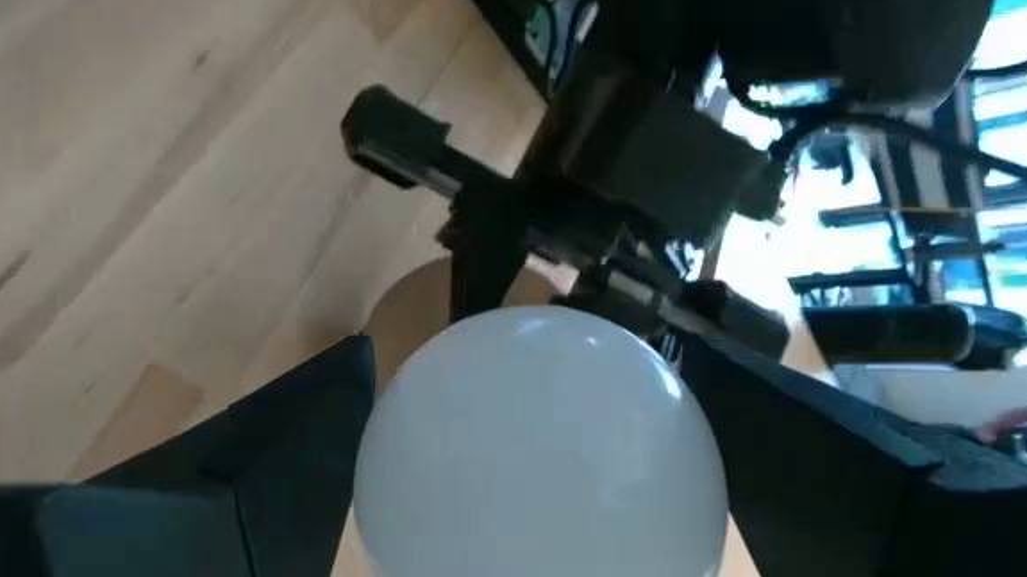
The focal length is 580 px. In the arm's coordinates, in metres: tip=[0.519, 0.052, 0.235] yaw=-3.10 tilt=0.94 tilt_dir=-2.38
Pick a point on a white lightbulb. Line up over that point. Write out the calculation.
White lightbulb: at (540, 445)
Where the gripper would land: (534, 357)
Offset right in the picture ≈ -0.017 m
Offset up in the picture ≈ -0.013 m
Picture right, in the arm's axes = (cos(yaw), sin(yaw)) = (cos(-3.10), sin(-3.10)) = (-0.999, -0.042)
Picture up, in the arm's axes = (-sin(yaw), cos(yaw)) = (0.042, -0.999)
Move = offset right × picture right + offset up × picture up = -0.017 × (-0.999, -0.042) + (-0.013) × (0.042, -0.999) = (0.016, 0.014) m
New position = tip + move = (0.519, 0.052) + (0.016, 0.014) = (0.535, 0.066) m
Length of the move = √(0.016² + 0.014²) = 0.021 m
Lined up to begin with (within 0.02 m)? 0.021 ≥ 0.02, so no
